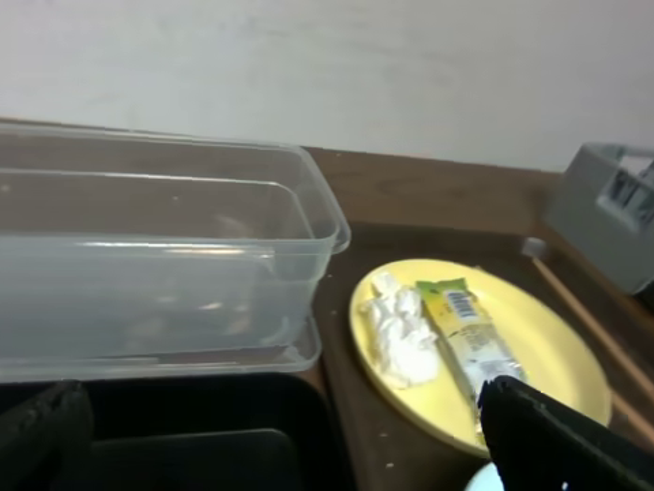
### From fingertips to the crumpled tissue near (395, 334), what's the distance, in cm? Answer in JSON.
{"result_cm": 22.5}

